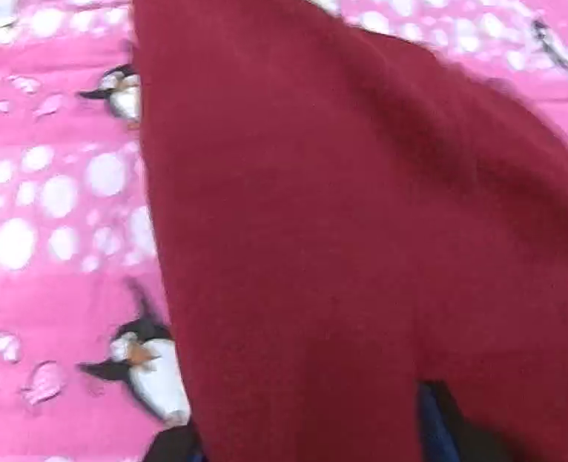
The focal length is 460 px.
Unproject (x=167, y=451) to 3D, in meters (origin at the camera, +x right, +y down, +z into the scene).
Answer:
(-0.025, 0.045, 0.084)

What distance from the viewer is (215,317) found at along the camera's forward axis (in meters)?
0.106

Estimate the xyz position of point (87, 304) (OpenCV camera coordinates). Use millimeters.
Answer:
(-75, 26, 160)

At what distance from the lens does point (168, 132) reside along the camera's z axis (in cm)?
13.1

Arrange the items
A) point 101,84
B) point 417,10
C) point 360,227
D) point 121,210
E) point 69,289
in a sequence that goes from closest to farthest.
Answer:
point 360,227 → point 69,289 → point 121,210 → point 101,84 → point 417,10

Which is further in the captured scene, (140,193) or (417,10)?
(417,10)

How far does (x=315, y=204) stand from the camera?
0.403ft

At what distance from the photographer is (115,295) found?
164mm

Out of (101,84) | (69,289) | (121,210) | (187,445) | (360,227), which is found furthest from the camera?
(101,84)

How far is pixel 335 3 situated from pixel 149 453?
0.805 ft

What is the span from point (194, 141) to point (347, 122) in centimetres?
4.9

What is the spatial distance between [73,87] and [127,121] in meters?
0.039

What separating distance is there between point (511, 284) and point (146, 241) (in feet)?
0.452

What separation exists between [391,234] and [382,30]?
16.8 centimetres

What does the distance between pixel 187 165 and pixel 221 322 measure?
4.6 cm

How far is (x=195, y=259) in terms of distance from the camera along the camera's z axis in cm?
11.3

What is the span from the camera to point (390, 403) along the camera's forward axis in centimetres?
9.9

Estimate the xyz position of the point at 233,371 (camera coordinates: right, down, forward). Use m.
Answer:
(-0.012, 0.032, 0.100)

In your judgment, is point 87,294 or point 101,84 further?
point 101,84

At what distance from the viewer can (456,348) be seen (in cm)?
12.2

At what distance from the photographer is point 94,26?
0.219 metres

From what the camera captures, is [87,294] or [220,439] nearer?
[220,439]

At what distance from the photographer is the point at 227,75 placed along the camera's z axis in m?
0.141
